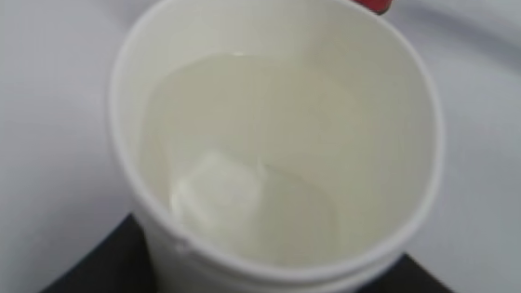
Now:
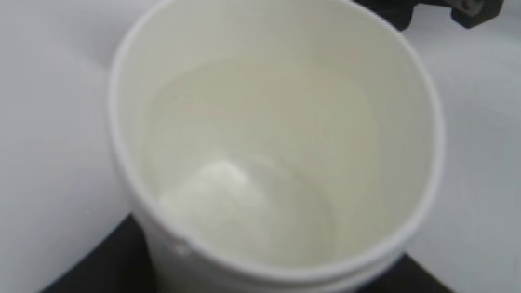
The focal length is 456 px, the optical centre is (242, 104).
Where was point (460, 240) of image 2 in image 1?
[490, 281]
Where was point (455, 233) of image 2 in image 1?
[486, 273]
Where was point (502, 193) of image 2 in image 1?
out of view
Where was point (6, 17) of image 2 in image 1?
out of view
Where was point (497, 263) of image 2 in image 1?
out of view
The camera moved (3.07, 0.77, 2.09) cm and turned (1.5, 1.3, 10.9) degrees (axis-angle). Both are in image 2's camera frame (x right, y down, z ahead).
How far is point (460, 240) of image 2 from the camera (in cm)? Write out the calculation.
Match in image 1: (490, 281)
Lens distortion: small
Corrected for the turn = (490, 281) rotated by (-1.5, -1.3, -10.9) degrees = (509, 243)
Shift in x = 509 - 460 = 49 px
Pixels from centre = 509 - 242 = 267 px
Depth = (focal length · move right - pixels from centre · move ahead) / shift = (456 · 3.07 - 267 · 2.09) / 49 = (1399.92 - 558.03) / 49 = 841.89 / 49 = 17.2 cm
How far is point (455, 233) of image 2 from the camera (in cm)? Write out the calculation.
Match in image 1: (486, 273)
Lens distortion: small
Corrected for the turn = (486, 273) rotated by (-1.5, -1.3, -10.9) degrees = (503, 236)
Shift in x = 503 - 455 = 48 px
Pixels from centre = 503 - 242 = 261 px
Depth = (focal length · move right - pixels from centre · move ahead) / shift = (456 · 3.07 - 261 · 2.09) / 48 = (1399.92 - 545.49) / 48 = 854.43 / 48 = 17.8 cm
